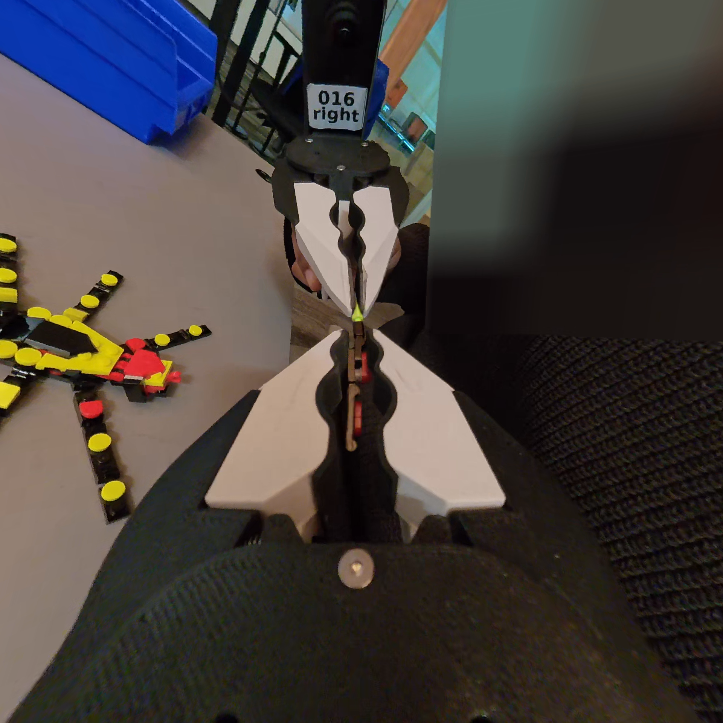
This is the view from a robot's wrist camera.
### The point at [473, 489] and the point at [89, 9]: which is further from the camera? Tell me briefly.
I'd go with the point at [89, 9].

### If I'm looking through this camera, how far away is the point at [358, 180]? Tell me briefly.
20.5 centimeters, roughly.

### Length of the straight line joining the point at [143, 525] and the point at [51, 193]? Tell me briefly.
Close to 28.0 centimeters.

